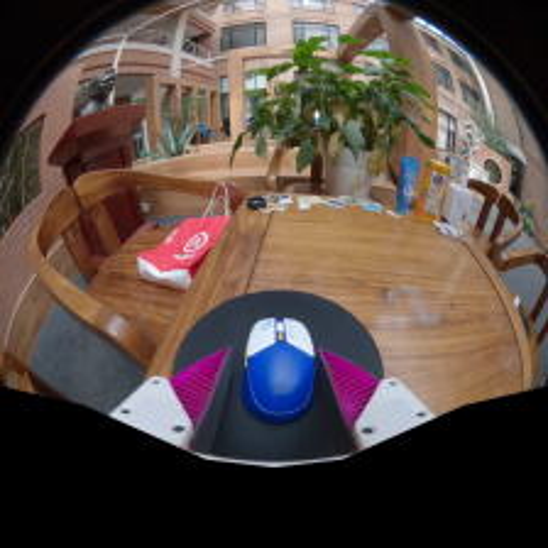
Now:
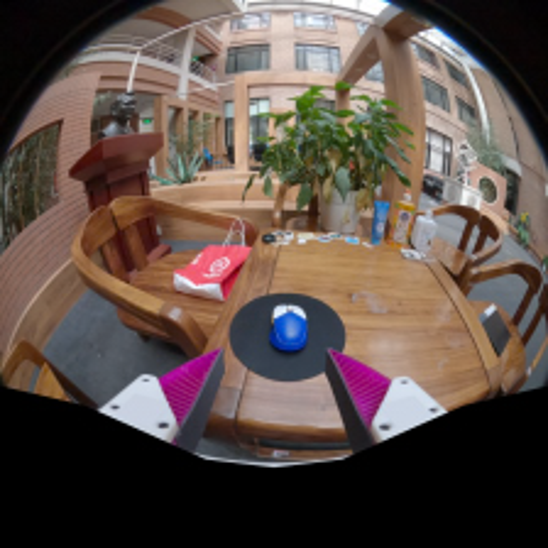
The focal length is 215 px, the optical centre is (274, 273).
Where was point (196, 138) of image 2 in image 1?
[191, 113]
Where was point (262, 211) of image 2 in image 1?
[257, 178]
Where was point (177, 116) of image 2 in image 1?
[170, 93]
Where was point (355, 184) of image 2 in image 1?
[367, 143]
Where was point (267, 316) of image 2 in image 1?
[241, 340]
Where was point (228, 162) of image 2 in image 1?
[225, 136]
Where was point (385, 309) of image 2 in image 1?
[436, 316]
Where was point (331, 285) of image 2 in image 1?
[353, 273]
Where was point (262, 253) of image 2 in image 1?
[246, 223]
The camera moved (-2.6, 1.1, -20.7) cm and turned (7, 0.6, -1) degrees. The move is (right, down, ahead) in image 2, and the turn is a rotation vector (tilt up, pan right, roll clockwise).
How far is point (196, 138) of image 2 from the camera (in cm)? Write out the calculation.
In image 1: (191, 113)
Lens distortion: too large to triangulate
Depth by eye ≈ 487.8 cm
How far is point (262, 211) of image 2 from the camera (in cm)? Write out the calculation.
In image 1: (257, 178)
Lens distortion: too large to triangulate
Depth by eye ≈ 170.7 cm
